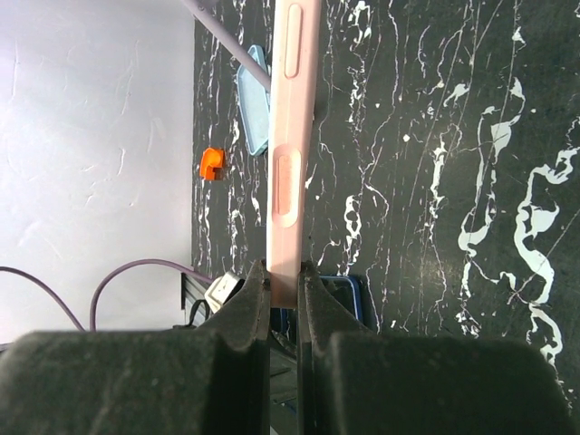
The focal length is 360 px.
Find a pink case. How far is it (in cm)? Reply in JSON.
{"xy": [296, 20], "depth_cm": 9.6}
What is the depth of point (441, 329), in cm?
28.0
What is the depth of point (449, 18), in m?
0.27
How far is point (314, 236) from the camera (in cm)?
42.1
